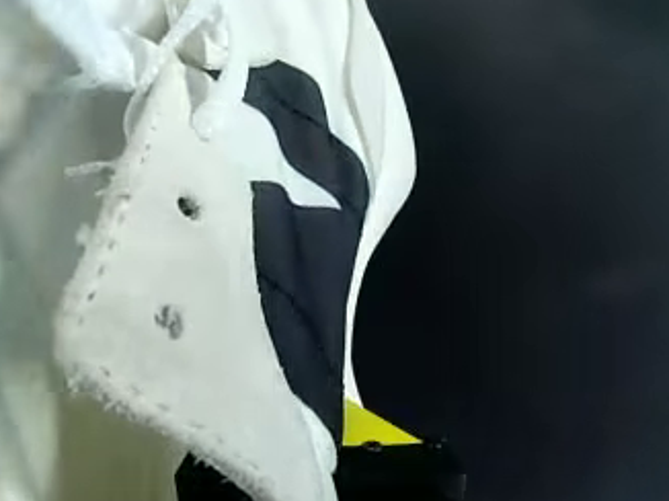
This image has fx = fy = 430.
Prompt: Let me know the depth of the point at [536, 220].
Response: That's 18.9 centimeters.

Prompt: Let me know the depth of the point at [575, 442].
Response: That's 16.7 centimeters.

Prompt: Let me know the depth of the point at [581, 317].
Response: That's 17.7 centimeters.

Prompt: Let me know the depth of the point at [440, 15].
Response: That's 21.5 centimeters.

